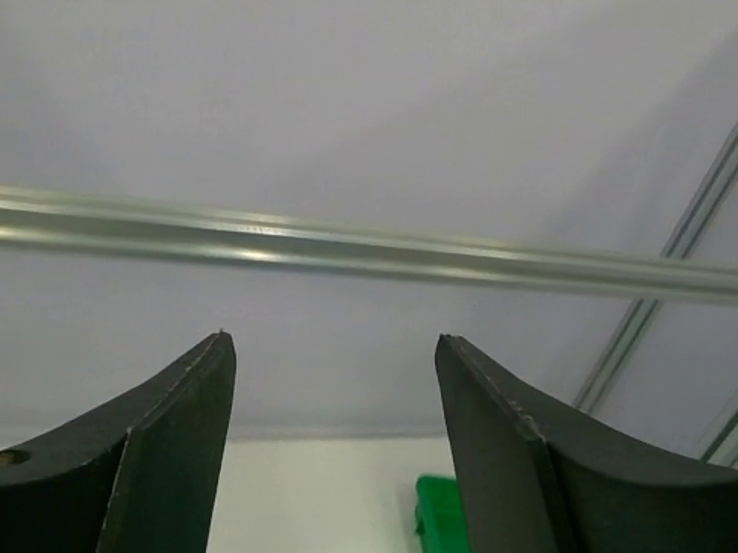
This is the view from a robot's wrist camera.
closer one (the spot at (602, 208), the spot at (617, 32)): spot at (617, 32)
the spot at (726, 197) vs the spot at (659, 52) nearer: spot at (659, 52)
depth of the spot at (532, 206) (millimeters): 833
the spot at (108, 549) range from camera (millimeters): 70
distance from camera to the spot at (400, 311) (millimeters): 865
